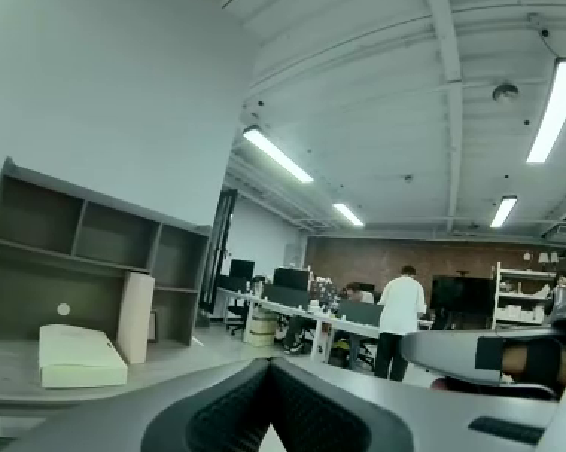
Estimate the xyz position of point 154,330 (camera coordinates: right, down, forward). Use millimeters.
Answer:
(-593, 479, 863)

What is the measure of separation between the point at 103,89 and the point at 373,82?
1956mm

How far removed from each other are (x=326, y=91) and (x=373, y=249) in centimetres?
396.5

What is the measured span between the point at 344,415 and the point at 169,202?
110.1 cm

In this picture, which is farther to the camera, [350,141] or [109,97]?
[350,141]

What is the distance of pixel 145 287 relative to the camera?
2.188 ft

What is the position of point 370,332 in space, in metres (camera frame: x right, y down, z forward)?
(0.953, 1.119, 2.174)

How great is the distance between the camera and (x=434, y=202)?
364.0 centimetres

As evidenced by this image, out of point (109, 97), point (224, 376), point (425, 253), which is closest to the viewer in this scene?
point (224, 376)

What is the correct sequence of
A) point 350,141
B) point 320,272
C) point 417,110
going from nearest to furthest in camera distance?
point 417,110 → point 350,141 → point 320,272

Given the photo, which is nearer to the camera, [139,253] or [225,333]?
[139,253]

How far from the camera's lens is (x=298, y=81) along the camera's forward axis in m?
1.89

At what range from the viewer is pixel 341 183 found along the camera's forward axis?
3708 mm

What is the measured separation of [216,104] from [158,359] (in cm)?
133.9

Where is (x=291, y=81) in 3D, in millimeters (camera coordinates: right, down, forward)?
(92, -1327, 1893)

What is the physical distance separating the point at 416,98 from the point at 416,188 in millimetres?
1849

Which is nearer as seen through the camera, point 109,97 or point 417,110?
point 109,97

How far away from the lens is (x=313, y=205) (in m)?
4.82

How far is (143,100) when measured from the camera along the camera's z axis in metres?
0.87

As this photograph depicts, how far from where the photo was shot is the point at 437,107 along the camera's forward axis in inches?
71.74

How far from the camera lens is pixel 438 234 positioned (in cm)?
437.5

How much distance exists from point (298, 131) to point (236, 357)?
288.3 cm

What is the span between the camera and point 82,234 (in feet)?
2.23
